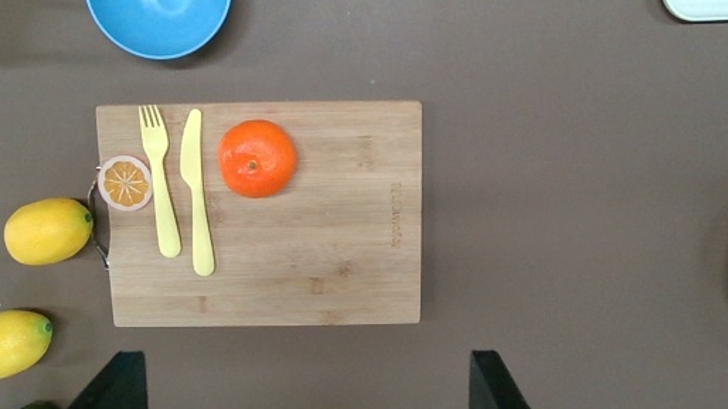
In this wrist camera shot, should the orange near <257, 153> be moved to the right or to the left to line up with the gripper? right
Is the cutting board near <326, 252> more than 18 cm from the gripper's fingertips in a straight line? (yes/no) Yes
If someone slid the cutting board near <326, 252> over to the orange near <257, 153>, would it travel up or down in the frame? up
